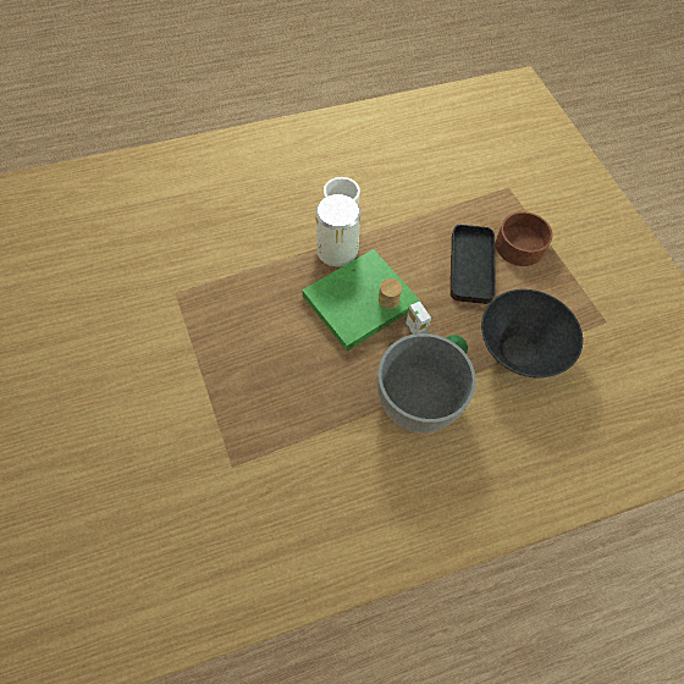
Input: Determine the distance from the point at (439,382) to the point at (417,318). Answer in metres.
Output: 0.108 m.
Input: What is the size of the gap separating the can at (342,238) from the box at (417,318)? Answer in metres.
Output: 0.151 m.
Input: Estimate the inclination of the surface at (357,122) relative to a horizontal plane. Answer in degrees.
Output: 0°.
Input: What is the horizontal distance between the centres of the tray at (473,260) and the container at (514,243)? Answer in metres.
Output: 0.103 m.
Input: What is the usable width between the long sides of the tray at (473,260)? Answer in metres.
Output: 0.070 m.
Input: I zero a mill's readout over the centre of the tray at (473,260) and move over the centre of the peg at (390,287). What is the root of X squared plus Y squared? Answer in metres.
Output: 0.176 m.
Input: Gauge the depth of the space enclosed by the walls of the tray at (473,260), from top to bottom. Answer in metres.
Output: 0.014 m.
